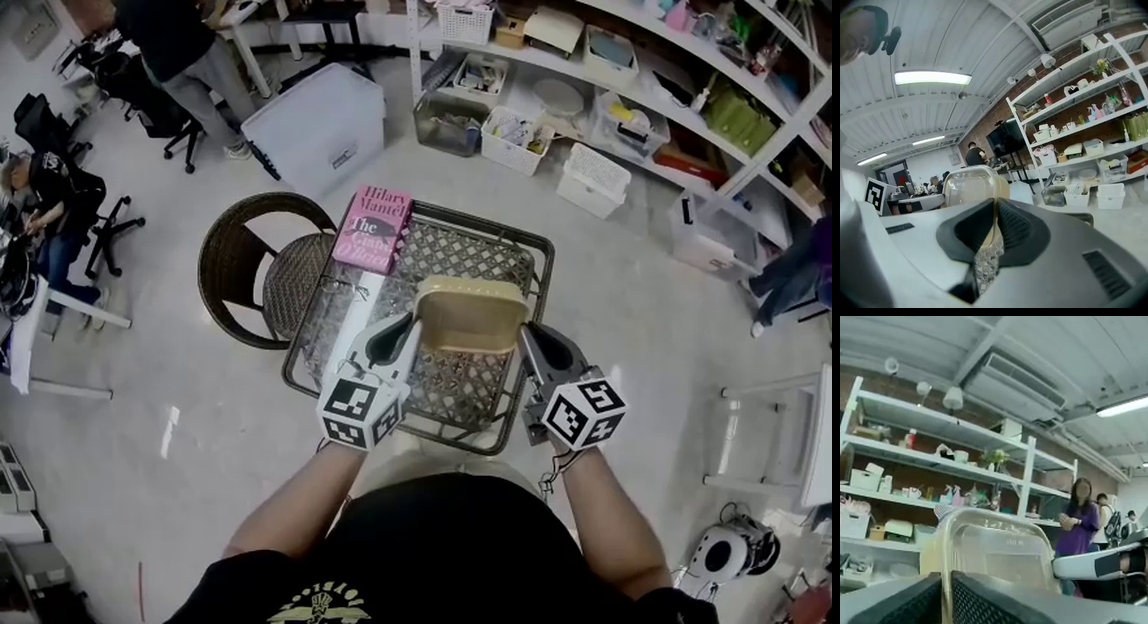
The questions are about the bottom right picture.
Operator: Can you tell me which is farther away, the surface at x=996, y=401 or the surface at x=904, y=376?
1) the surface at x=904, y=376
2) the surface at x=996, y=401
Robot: 2)
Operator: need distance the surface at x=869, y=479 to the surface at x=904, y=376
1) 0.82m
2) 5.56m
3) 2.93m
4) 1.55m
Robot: 4)
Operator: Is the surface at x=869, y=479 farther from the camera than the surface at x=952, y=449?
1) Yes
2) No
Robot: 2)
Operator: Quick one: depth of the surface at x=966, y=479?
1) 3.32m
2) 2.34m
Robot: 2)
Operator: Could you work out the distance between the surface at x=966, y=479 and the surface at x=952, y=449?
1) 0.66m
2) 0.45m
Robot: 2)
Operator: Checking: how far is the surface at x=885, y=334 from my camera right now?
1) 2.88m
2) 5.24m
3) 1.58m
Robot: 3)
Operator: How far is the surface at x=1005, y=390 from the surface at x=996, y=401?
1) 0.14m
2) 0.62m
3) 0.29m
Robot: 3)
